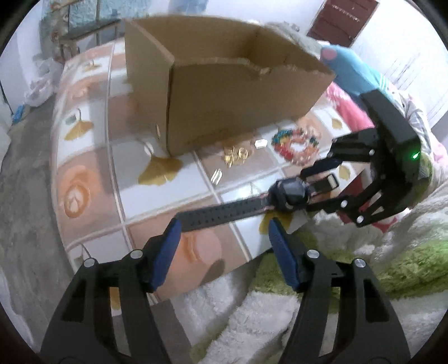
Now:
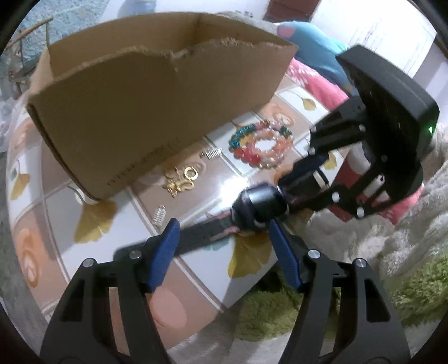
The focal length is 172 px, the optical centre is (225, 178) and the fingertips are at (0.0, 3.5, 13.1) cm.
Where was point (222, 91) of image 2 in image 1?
[277, 99]
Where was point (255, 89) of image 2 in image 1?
[298, 104]
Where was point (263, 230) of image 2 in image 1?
[290, 210]
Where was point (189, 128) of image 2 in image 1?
[246, 121]
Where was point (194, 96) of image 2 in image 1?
[260, 98]
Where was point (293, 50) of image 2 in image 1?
[332, 78]
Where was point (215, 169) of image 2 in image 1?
[259, 155]
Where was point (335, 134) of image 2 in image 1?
[351, 149]
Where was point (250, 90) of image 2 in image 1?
[294, 103]
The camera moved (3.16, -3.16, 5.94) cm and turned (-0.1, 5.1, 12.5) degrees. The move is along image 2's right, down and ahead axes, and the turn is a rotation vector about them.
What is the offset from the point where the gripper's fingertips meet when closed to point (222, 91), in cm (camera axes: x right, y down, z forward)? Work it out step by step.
In image 1: (277, 99)
Lens distortion: too large to triangulate
Depth by eye ≈ 16.1 cm
Right of the camera ≈ -0.3 cm
Down from the camera ≈ -8.9 cm
From the fingertips = (right, down, depth) − fingertips = (-0.3, -8.9, 16.1) − (0.0, 3.5, 13.1) = (-0.3, -12.4, 3.0) cm
Between the fingers? no
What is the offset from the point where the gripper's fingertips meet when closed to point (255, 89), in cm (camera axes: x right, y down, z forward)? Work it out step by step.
In image 1: (298, 104)
Lens distortion: too large to triangulate
Depth by eye ≈ 21.3 cm
Right of the camera ≈ 4.1 cm
Down from the camera ≈ -12.3 cm
From the fingertips = (right, down, depth) − fingertips = (4.1, -12.3, 21.3) − (0.0, 3.5, 13.1) = (4.1, -15.8, 8.2) cm
Between the fingers? no
